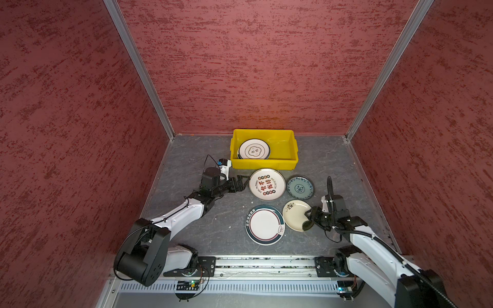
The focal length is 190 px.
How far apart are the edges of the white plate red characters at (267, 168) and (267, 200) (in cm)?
18.5
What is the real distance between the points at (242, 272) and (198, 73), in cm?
94.0
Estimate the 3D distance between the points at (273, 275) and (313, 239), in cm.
23.6
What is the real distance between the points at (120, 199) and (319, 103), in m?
1.112
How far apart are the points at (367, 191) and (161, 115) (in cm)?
127.2
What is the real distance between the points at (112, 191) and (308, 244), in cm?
84.9
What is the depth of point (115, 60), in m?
0.778
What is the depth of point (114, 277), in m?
0.724
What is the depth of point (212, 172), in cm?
69.1
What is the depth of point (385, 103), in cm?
96.6
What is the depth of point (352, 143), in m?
1.280
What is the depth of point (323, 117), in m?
1.177
